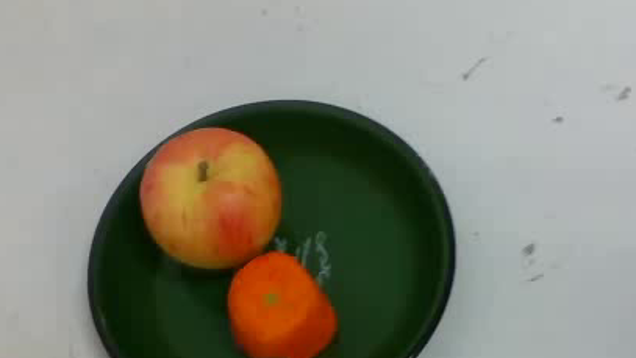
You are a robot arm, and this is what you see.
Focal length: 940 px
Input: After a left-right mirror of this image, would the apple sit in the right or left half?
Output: right
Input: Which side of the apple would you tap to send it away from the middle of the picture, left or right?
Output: right
